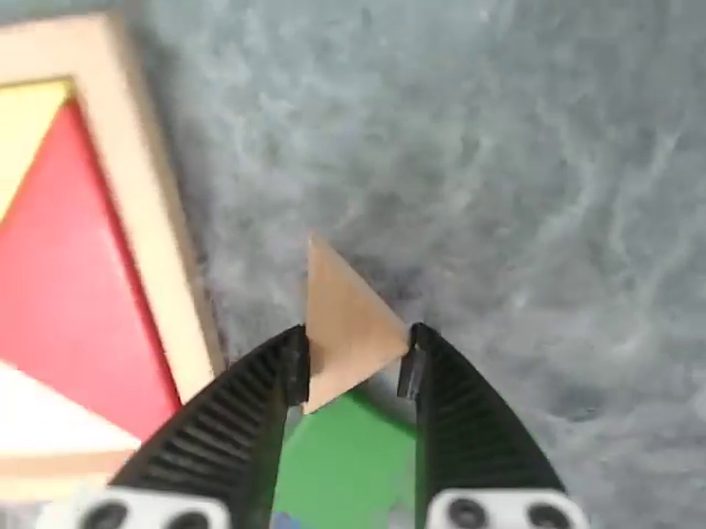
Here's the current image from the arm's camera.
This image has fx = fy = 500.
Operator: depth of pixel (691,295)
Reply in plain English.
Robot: Approximately 0.116 m.
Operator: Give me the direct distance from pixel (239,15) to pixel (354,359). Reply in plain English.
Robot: Estimated: 0.076 m.
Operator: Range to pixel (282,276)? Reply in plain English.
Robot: Pixel (282,276) sits about 0.120 m away.
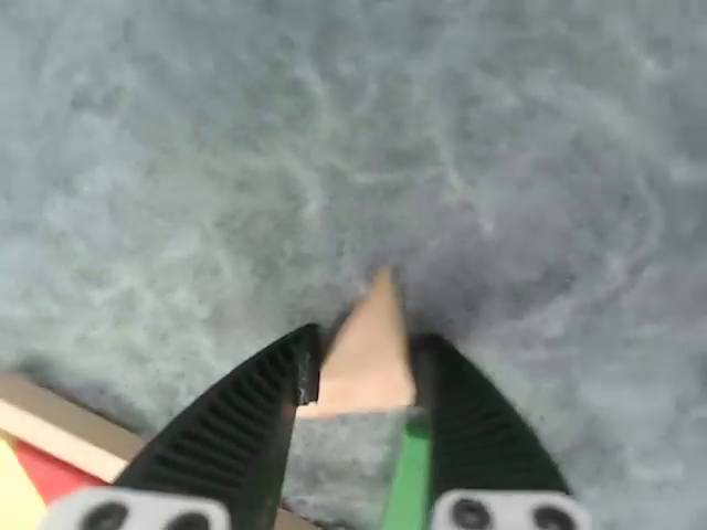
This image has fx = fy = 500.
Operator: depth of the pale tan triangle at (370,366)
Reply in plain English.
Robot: Approximately 0.113 m.
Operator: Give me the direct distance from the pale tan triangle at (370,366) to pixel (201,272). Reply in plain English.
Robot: Estimated: 0.046 m.
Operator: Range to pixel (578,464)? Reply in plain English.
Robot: Pixel (578,464) sits about 0.125 m away.
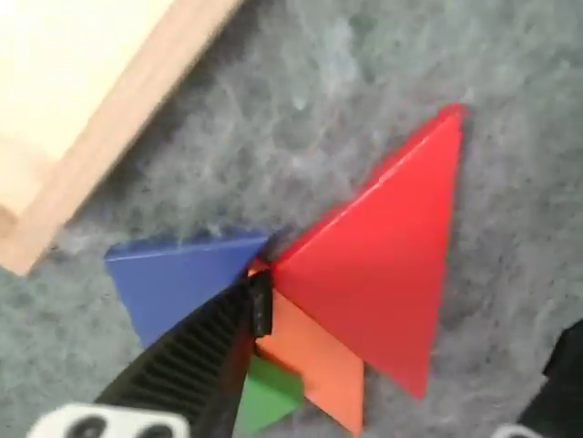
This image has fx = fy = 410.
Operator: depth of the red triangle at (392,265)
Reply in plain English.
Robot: Approximately 0.111 m.
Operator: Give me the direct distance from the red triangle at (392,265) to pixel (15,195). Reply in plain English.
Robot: Estimated: 0.106 m.
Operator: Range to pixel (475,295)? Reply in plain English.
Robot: Pixel (475,295) sits about 0.124 m away.
